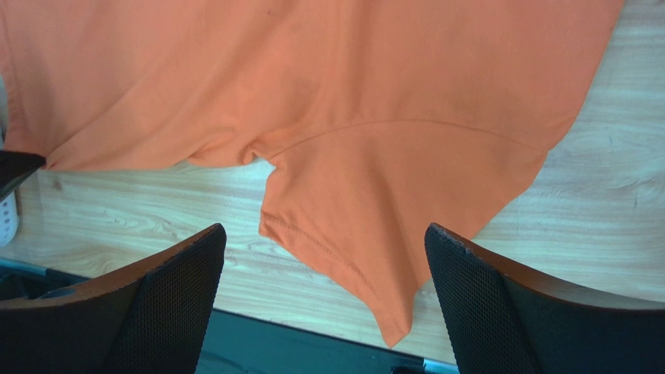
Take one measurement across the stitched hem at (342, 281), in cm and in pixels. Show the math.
True size: about 16.0 cm
Endpoints: (264, 212), (405, 336)
Size in the image = sqrt((405 - 264)^2 + (336 - 212)^2) = 188 px
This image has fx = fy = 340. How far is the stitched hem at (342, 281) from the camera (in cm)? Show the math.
Depth = focal length * true size / size in the image = 340 * 16.0 / 188 = 28.9 cm
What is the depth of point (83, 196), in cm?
39.2
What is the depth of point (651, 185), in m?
0.199
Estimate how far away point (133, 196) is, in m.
0.361
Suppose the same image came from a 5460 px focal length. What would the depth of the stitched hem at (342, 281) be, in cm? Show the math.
Depth = focal length * true size / size in the image = 5460 * 16.0 / 188 = 464.7 cm
